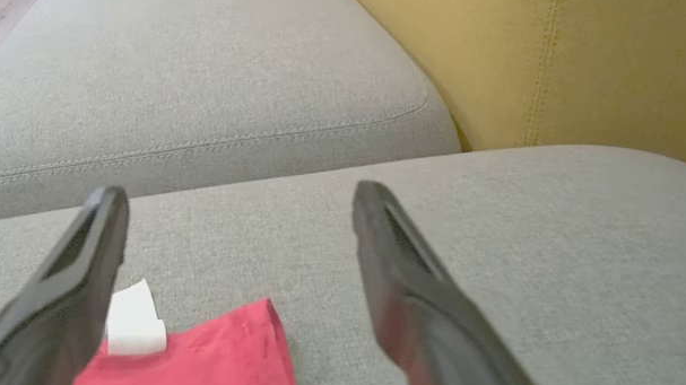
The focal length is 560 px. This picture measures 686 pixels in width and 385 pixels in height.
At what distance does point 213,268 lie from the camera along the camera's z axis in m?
0.302

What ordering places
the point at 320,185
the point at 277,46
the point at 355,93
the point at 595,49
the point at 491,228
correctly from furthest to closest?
the point at 277,46, the point at 355,93, the point at 595,49, the point at 320,185, the point at 491,228

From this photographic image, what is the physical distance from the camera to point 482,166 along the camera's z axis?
1.365ft

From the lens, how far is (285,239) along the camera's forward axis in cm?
32.7

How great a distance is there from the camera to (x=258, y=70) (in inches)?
22.34

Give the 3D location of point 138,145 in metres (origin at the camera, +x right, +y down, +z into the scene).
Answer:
(-0.190, -0.043, 0.494)

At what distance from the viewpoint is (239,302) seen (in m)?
0.279

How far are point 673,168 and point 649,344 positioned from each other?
20.0 centimetres

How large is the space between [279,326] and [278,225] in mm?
96

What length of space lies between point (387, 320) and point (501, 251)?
246 mm

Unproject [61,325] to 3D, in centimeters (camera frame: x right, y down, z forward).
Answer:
(-3.9, 1.9, 7.3)

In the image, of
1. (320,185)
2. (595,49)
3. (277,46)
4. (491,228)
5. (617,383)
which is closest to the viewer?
(617,383)

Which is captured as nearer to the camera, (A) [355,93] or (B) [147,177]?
(B) [147,177]

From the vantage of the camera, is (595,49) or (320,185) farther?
(595,49)

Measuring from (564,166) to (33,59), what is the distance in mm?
568

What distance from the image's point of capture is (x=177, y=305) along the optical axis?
0.275 m

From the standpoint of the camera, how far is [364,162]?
537mm

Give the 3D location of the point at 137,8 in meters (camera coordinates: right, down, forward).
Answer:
(-0.283, -0.256, 0.724)

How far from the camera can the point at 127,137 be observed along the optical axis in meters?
0.496

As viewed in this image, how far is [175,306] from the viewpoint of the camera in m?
0.275

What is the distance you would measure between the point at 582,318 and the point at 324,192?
0.166 m

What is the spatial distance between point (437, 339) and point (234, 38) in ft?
1.945

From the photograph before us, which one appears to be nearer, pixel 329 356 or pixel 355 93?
pixel 329 356
